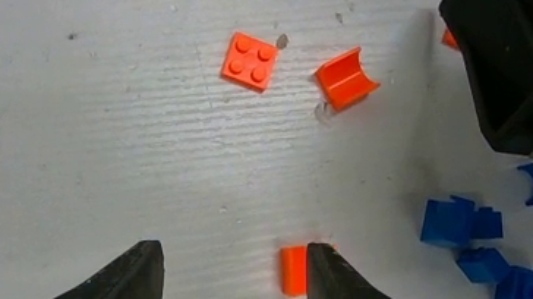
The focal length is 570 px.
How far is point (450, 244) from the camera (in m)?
0.198
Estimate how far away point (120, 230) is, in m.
0.180
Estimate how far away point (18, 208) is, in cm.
17.4
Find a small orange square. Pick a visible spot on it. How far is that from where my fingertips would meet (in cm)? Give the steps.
Where the fingertips would meet: at (241, 255), depth ≈ 14.9 cm
Small orange square: at (249, 60), depth ≈ 19.5 cm
Ahead = object depth − fingertip depth = 19.5 − 14.9 = 4.6 cm
Right of the fingertips ≈ 0.1 cm
Down from the fingertips ≈ -6.1 cm
Distance = √(ahead² + right² + down²) = √(4.6² + 0.1² + (-6.1)²) = 7.6 cm
